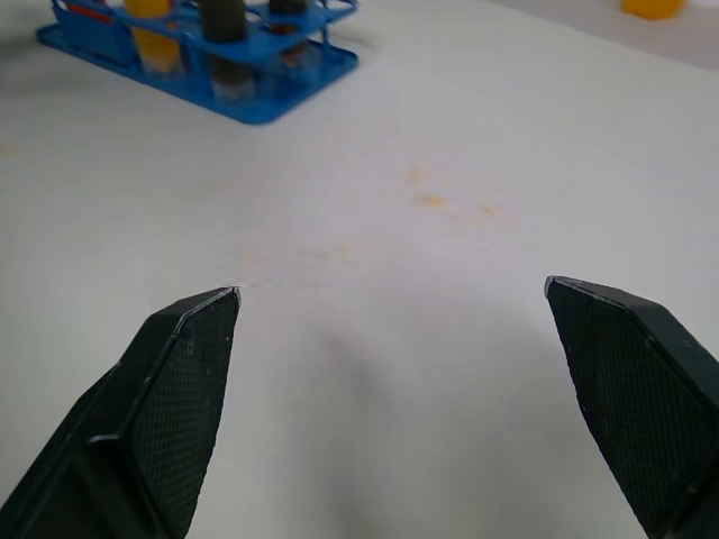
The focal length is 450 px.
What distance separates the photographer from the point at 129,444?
57mm

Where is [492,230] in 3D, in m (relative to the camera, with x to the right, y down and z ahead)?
(0.075, -0.020, 0.239)

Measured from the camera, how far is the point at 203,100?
0.314m

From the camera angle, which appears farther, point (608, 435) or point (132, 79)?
point (132, 79)

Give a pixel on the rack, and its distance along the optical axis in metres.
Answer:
[270,94], 0.317 metres

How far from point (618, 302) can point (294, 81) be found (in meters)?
0.306

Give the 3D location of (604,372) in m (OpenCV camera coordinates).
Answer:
(0.045, 0.019, 0.078)

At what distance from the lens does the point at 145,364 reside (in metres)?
0.065

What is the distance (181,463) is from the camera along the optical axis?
6.9 centimetres

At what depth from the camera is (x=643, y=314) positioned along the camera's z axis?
0.238 feet

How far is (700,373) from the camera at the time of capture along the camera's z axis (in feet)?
0.200

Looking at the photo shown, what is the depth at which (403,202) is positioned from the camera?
0.253 metres

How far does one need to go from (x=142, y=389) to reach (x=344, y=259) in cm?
16.0

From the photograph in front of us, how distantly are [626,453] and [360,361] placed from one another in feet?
0.362

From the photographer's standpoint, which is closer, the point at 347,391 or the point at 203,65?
the point at 347,391

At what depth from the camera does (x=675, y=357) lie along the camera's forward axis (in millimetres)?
64

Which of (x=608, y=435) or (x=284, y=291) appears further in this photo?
(x=284, y=291)
